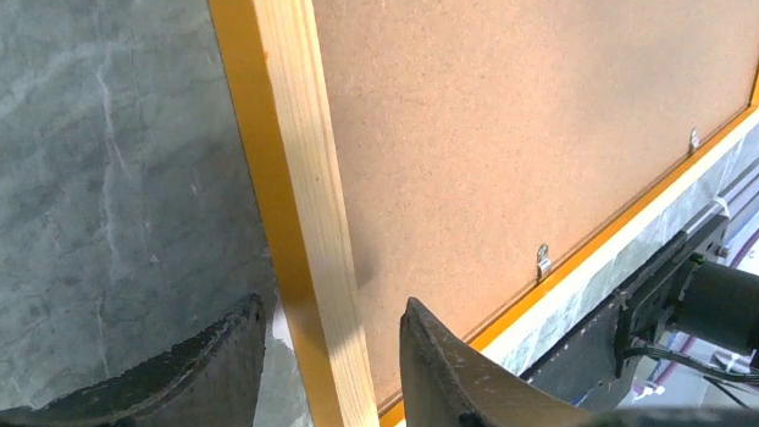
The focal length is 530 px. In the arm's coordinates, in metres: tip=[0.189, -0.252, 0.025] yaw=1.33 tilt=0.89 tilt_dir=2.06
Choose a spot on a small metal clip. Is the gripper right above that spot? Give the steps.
Small metal clip: pixel (542, 251)
Spot straight below the gripper: (331, 305)
Error right in the picture ≈ 0.133 m
Error up in the picture ≈ -0.018 m, ignoring height (the point only appears above the landing spot because of the viewpoint)
Picture right, in the arm's axes = (cos(yaw), sin(yaw)) = (cos(1.33), sin(1.33)) = (0.238, 0.971)
Picture up, in the arm's axes = (-sin(yaw), cos(yaw)) = (-0.971, 0.238)
Move = error right * picture right + error up * picture up = 0.133 * (0.238, 0.971) + (-0.018) * (-0.971, 0.238) = (0.049, 0.125) m
Target = tip + move = (0.189, -0.252) + (0.049, 0.125) = (0.238, -0.127) m
Distance to move = sqrt(0.049^2 + 0.125^2) = 0.134 m
Lined up (within 0.02 m)? 0.134 >= 0.02, so no
